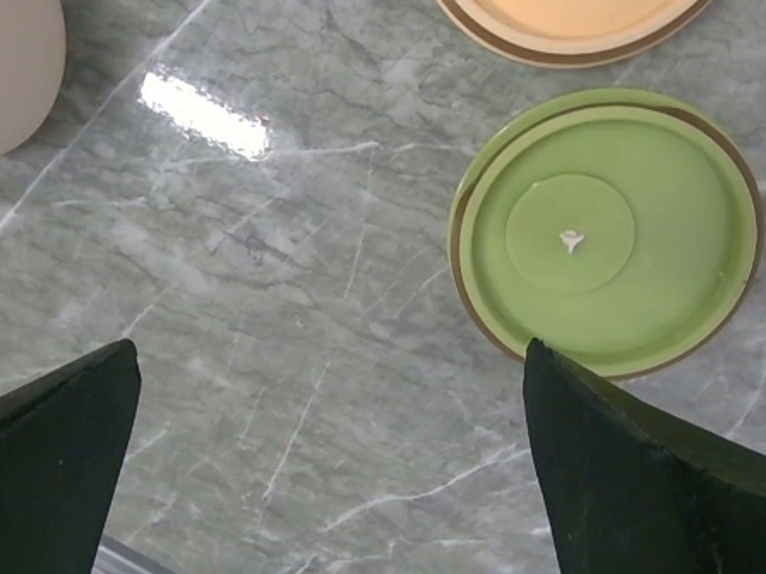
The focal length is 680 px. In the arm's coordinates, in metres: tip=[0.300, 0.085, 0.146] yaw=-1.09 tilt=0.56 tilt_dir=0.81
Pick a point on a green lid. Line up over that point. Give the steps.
Green lid: pixel (605, 228)
Spot straight below the gripper: (406, 209)
Error right in the image ≈ 0.076 m
Error up in the image ≈ 0.000 m
Image right, in the arm's axes = (cos(yaw), sin(yaw)) = (cos(-1.09), sin(-1.09)) = (0.462, -0.887)
Image up, in the arm's axes = (-sin(yaw), cos(yaw)) = (0.887, 0.462)
Move = error right × image right + error up × image up = 0.076 × (0.462, -0.887) + 0.000 × (0.887, 0.462) = (0.035, -0.067) m
Goal = tip + move = (0.300, 0.085) + (0.035, -0.067) = (0.335, 0.018) m
Length of the move = √(0.035² + (-0.067)²) = 0.076 m
Lined up to begin with (within 0.02 m)? 0.076 ≥ 0.02, so no
